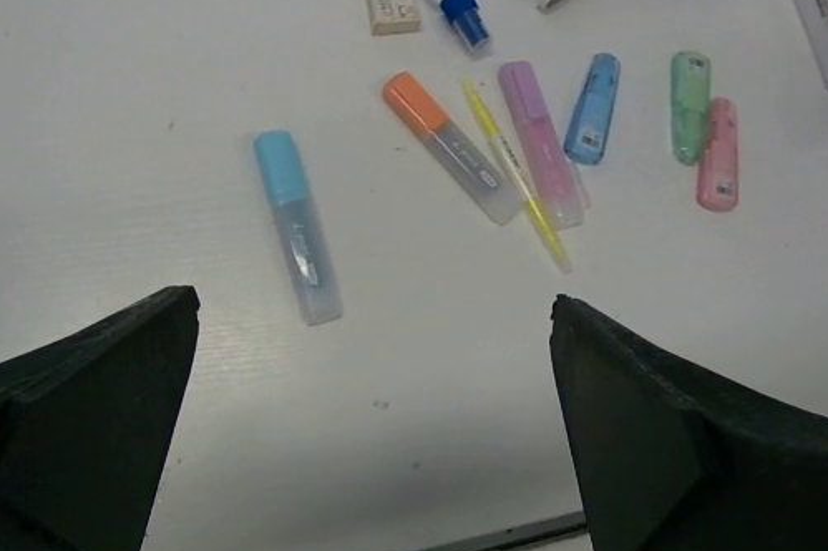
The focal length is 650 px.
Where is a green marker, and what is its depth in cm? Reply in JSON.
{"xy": [689, 70], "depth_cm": 46.5}
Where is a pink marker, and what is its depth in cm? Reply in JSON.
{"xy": [550, 168], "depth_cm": 42.6}
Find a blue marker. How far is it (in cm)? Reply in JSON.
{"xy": [589, 123], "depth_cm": 43.8}
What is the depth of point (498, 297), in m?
0.411
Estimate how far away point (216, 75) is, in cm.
41.2
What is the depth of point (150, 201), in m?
0.386
